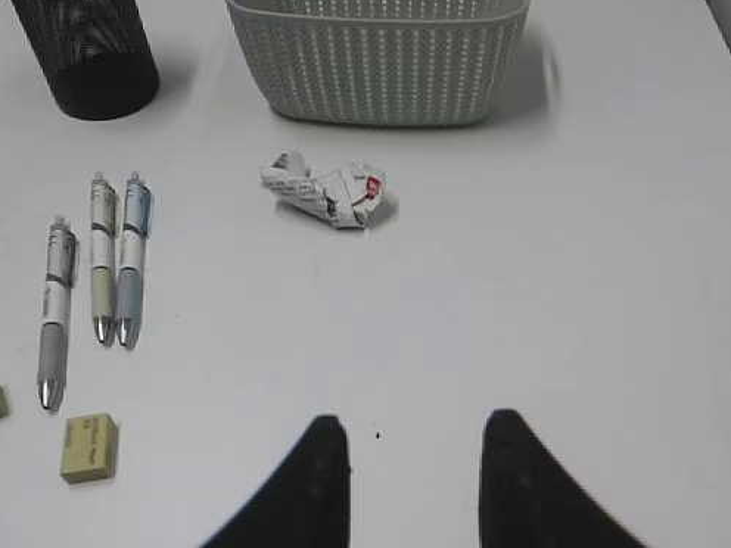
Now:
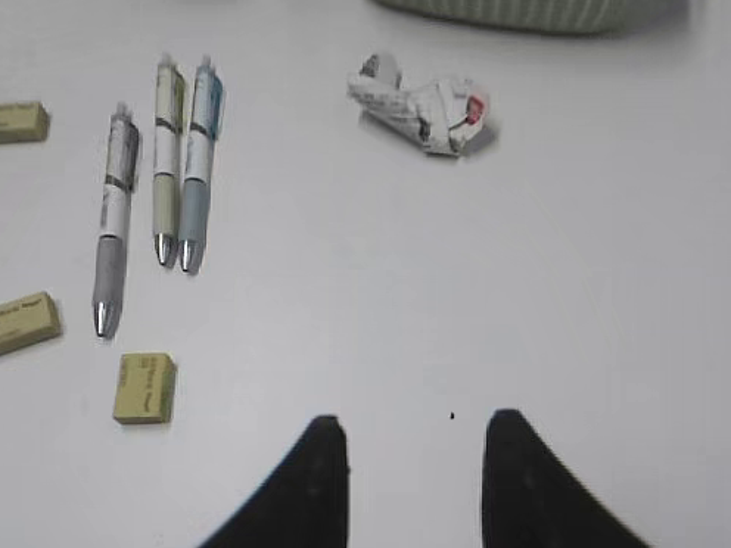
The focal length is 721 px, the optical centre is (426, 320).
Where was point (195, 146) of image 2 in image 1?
[128, 242]
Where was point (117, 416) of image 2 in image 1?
[64, 472]
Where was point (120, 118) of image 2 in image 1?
[58, 228]
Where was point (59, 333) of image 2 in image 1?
[6, 413]
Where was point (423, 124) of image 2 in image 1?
[330, 202]
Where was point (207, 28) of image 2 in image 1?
[134, 152]
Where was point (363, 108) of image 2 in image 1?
[277, 197]
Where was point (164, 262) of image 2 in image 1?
[103, 340]
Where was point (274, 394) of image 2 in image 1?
[213, 439]
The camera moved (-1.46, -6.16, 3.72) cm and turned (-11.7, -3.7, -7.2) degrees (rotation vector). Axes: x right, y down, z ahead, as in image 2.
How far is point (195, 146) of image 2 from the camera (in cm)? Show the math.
Match in image 1: (128, 242)
Lens distortion: small
Without the rotation = (128, 242) rotated by (11.7, 3.7, 7.2) degrees = (190, 56)
Parallax in y = 56 - 146 = -90 px
Pixels from centre = 56 - 320 = -264 px
Depth = (focal length · move down - pixels from centre · move ahead) / parallax = (721 · (-6.16) - (-264) · 3.72) / (-90) = (-4441.36 - (-982.08)) / (-90) = -3459.28 / (-90) = 38.4 cm
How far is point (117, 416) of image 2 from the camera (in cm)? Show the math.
Match in image 1: (64, 472)
Lens distortion: small
Without the rotation = (64, 472) rotated by (11.7, 3.7, 7.2) degrees = (119, 279)
Parallax in y = 279 - 416 = -137 px
Pixels from centre = 279 - 320 = -41 px
Depth = (focal length · move down - pixels from centre · move ahead) / parallax = (721 · (-6.16) - (-41) · 3.72) / (-137) = (-4441.36 - (-152.52)) / (-137) = -4288.84 / (-137) = 31.3 cm
